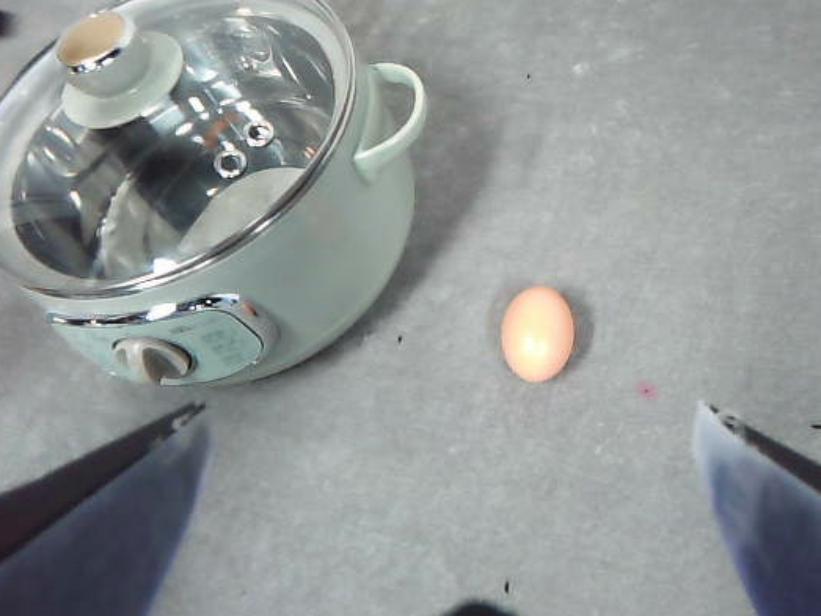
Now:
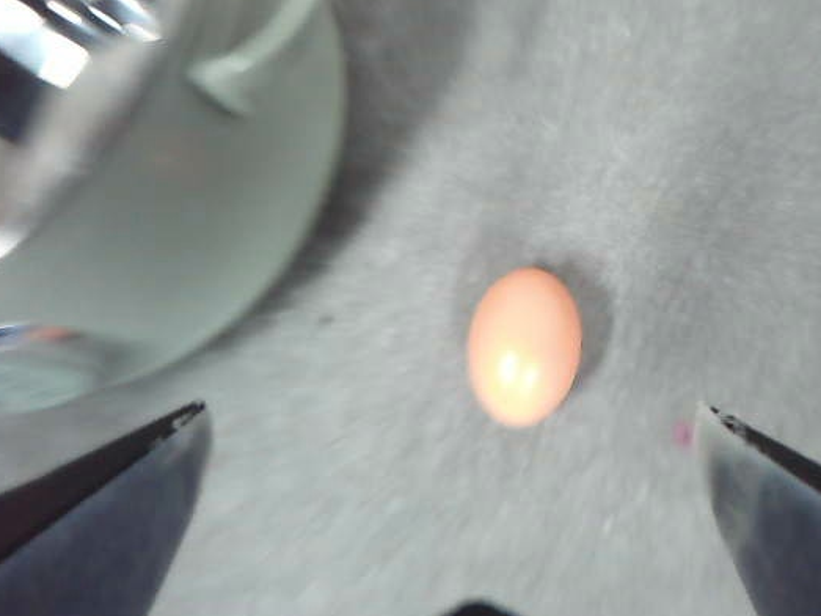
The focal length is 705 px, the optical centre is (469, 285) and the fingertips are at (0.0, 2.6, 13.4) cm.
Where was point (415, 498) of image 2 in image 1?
[466, 444]
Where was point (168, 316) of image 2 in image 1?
[314, 312]
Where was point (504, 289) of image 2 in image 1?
[523, 299]
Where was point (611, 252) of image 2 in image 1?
[590, 285]
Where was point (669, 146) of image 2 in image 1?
[623, 222]
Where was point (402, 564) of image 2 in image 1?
[460, 486]
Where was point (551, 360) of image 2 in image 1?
[556, 337]
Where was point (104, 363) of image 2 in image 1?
[274, 338]
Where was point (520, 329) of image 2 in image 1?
[535, 319]
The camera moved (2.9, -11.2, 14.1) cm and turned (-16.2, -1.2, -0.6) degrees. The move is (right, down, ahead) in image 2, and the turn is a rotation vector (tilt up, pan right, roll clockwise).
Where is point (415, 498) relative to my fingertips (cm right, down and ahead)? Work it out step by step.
Same point in image 1: (466, 444)
Lens distortion: small
With the camera's turn undone = (466, 444) rotated by (16.2, 1.2, 0.6) degrees = (480, 242)
Disparity in y = 242 − 498 = -256 px
Pixels from centre = 242 − 285 = -43 px
Depth = (focal length × move down − pixels from centre × move ahead) ÷ disparity = (705 × (-11.2) − (-43) × 14.1) ÷ (-256) = (-7896 − (-606.3)) ÷ (-256) = -7289.7 ÷ (-256) = 28.5 cm
Right of the camera = (x − centre x) × depth ÷ focal length = (415 − 469) × 28.5 ÷ 705 = -2.2 cm
Down from the camera = (y − centre y) × depth ÷ focal length = (498 − 285) × 28.5 ÷ 705 = 8.6 cm
From the fingertips = (right, down, depth) − fingertips = (-2.2, 8.6, 28.5) − (0.0, 2.6, 13.4) = (-2.2, 6.0, 15.1) cm
Between the fingers? no
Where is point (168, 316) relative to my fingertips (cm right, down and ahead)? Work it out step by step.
Same point in image 1: (314, 312)
Lens distortion: small
With the camera's turn undone = (314, 312) rotated by (16.2, 1.2, 0.6) degrees = (326, 108)
Disparity in y = 108 − 316 = -208 px
Pixels from centre = 108 − 285 = -177 px
Depth = (focal length × move down − pixels from centre × move ahead) ÷ disparity = (705 × (-11.2) − (-177) × 14.1) ÷ (-208) = (-7896 − (-2495.7)) ÷ (-208) = -5400.3 ÷ (-208) = 26.0 cm
Right of the camera = (x − centre x) × depth ÷ focal length = (168 − 469) × 26.0 ÷ 705 = -11.1 cm
Down from the camera = (y − centre y) × depth ÷ focal length = (316 − 285) × 26.0 ÷ 705 = 1.1 cm
From the fingertips = (right, down, depth) − fingertips = (-11.1, 1.1, 26.0) − (0.0, 2.6, 13.4) = (-11.1, -1.5, 12.6) cm
Between the fingers? no
